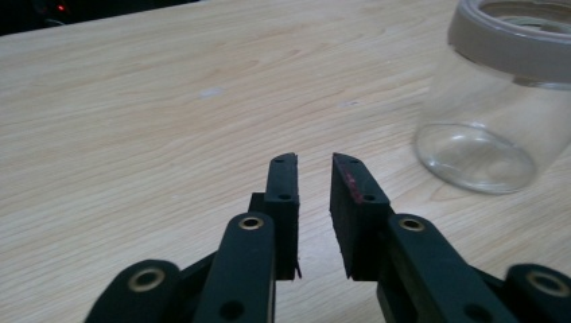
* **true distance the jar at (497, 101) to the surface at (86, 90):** 33.5cm
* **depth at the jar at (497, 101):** 14.9cm
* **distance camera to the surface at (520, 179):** 17.9cm
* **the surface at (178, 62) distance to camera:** 31.7cm
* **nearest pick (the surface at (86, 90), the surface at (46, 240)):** The surface at (46, 240)
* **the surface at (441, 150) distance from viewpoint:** 18.9cm
